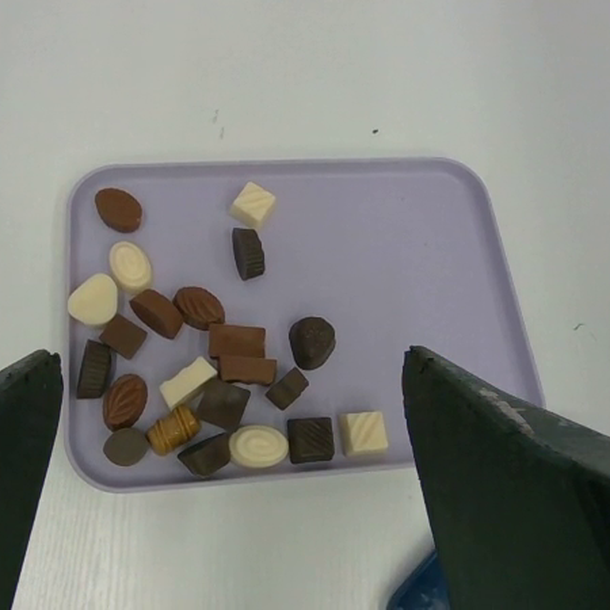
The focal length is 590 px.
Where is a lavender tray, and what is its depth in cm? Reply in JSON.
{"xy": [378, 233], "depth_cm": 42.6}
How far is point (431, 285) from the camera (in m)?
0.416
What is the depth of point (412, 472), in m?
0.368
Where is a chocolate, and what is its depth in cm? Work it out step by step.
Location: (151, 305)
Edges: (139, 295), (177, 332)
Size in the image = √((177 - 139)² + (332 - 295)²) = 53 px
Physical size ≈ 3.4 cm
Depth = focal length × physical size / size in the image = 590 × 3.4 / 53 = 37.8 cm
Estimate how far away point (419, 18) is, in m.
0.512
